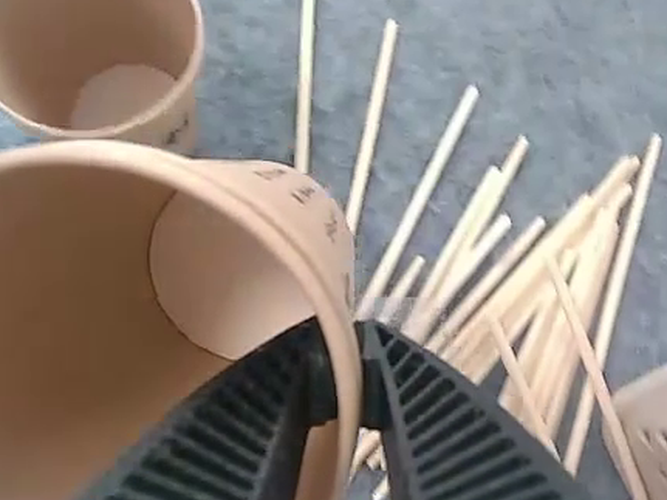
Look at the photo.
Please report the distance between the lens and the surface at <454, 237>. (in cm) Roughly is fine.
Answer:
32 centimetres.
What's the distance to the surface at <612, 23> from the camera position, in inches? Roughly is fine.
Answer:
14 inches.
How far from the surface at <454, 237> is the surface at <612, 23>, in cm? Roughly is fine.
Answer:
15 centimetres.
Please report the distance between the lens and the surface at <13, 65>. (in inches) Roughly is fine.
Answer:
10 inches.
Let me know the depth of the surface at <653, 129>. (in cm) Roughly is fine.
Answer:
35 centimetres.
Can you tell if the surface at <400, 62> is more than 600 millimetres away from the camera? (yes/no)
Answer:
No.
